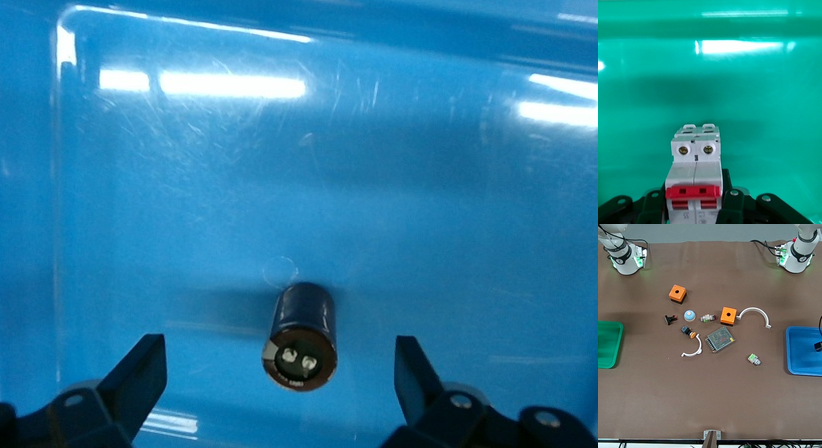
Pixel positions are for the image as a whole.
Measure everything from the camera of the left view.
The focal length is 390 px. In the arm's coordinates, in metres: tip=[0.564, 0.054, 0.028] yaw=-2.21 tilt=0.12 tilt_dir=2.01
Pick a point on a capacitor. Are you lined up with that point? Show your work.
Capacitor: pixel (304, 328)
Where the gripper would land: (280, 358)
Error right in the picture ~ 0.010 m
Error up in the picture ~ 0.016 m
Picture right, in the arm's axes = (cos(yaw), sin(yaw)) = (cos(-2.21), sin(-2.21)) = (-0.597, -0.803)
Picture up, in the arm's axes = (-sin(yaw), cos(yaw)) = (0.803, -0.597)
Move = error right * picture right + error up * picture up = 0.010 * (-0.597, -0.803) + 0.016 * (0.803, -0.597) = (0.007, -0.018) m
Goal = tip + move = (0.564, 0.054) + (0.007, -0.018) = (0.571, 0.036) m
Length of the move = sqrt(0.007**2 + (-0.018)**2) = 0.019 m
Lined up (within 0.02 m)? 0.019 < 0.02, so yes
